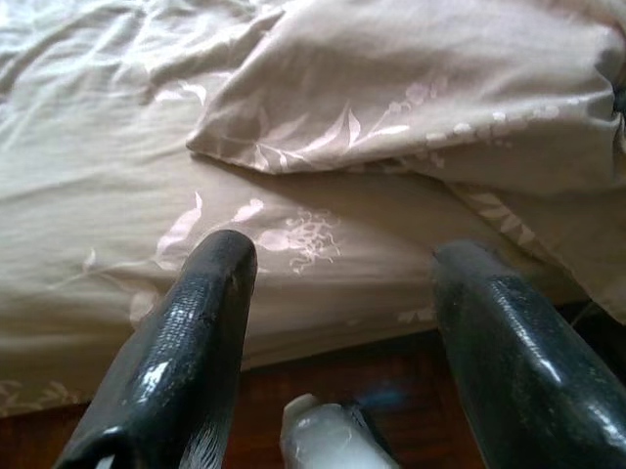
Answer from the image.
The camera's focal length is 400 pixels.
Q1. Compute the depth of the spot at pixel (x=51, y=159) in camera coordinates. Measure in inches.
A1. Its depth is about 15.5 inches.

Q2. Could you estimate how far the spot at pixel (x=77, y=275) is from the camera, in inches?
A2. The depth is 13.5 inches.

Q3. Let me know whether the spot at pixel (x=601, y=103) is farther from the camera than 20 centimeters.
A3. Yes

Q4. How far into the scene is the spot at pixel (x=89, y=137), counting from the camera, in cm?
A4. The spot at pixel (x=89, y=137) sits about 40.5 centimeters away.

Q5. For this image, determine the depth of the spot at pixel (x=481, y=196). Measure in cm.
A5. 33.1 centimeters.

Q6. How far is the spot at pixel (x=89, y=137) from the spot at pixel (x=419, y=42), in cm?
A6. Around 33.3 centimeters, point to point.

